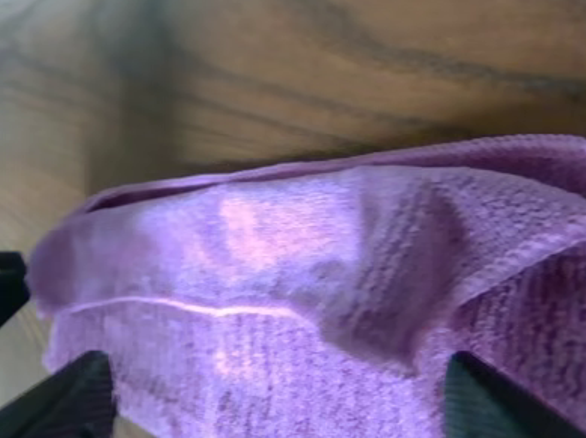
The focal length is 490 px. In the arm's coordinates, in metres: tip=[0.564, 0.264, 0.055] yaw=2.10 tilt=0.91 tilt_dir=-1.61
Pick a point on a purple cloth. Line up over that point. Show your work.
Purple cloth: at (282, 288)
Spot straight below the gripper: (436, 336)
Offset right in the picture ≈ -0.047 m
Offset up in the picture ≈ 0.010 m
Picture right, in the arm's axes = (cos(yaw), sin(yaw)) = (cos(2.10), sin(2.10)) = (-0.505, 0.863)
Picture up, in the arm's axes = (-sin(yaw), cos(yaw)) = (-0.863, -0.505)
Move = offset right * picture right + offset up * picture up = -0.047 * (-0.505, 0.863) + 0.010 * (-0.863, -0.505) = (0.015, -0.046) m
Target = tip + move = (0.564, 0.264) + (0.015, -0.046) = (0.579, 0.218) m
Distance to move = sqrt(0.015^2 + (-0.046)^2) = 0.048 m
Lined up already (within 0.02 m)? 0.048 >= 0.02, so no
